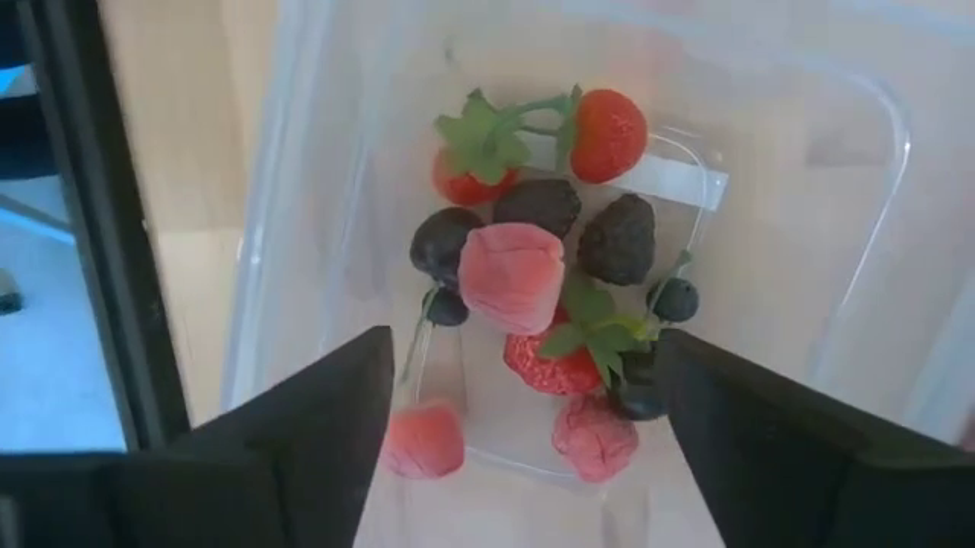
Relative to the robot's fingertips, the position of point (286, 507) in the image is lower.
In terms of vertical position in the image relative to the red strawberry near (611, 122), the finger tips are further down.
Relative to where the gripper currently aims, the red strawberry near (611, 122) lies 2.4 cm right and 4.7 cm up.
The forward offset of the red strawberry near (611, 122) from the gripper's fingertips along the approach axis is 4.6 cm.
